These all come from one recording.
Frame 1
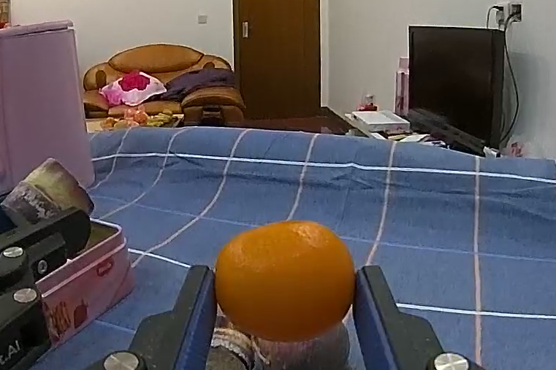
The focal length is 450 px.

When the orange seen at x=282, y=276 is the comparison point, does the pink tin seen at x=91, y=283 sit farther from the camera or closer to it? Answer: farther
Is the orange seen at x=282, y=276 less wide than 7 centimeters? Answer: yes
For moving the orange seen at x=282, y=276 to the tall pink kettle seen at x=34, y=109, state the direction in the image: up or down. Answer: up
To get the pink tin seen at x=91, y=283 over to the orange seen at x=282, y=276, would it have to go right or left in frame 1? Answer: right
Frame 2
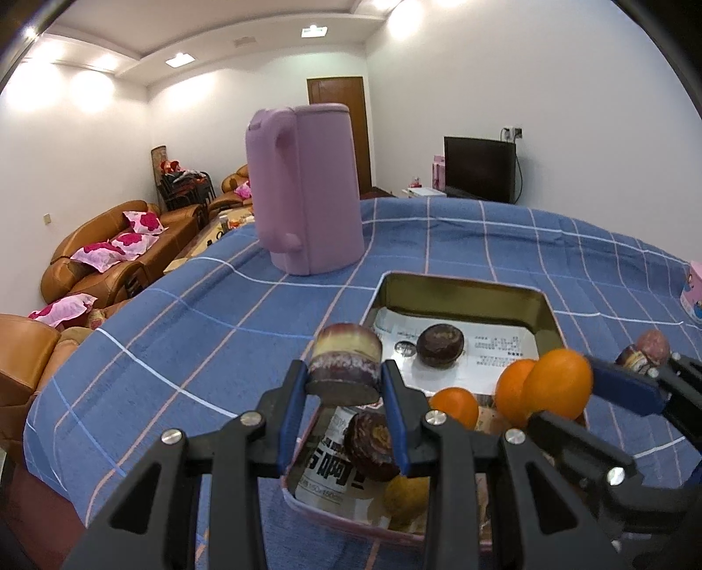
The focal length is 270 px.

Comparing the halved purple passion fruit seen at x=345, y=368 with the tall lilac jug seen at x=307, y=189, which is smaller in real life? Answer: the halved purple passion fruit
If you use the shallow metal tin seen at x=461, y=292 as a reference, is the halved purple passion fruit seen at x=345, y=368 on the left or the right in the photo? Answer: left
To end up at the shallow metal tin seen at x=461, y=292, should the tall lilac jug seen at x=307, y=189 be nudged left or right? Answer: right
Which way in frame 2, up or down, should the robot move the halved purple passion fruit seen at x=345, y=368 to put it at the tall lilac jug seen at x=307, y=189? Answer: up
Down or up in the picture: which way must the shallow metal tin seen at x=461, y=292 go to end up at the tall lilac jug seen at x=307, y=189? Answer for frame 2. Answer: up
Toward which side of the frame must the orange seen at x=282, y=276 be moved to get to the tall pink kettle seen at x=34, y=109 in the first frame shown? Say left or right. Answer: left
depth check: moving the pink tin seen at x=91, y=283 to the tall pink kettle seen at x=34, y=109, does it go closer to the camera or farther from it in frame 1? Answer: farther
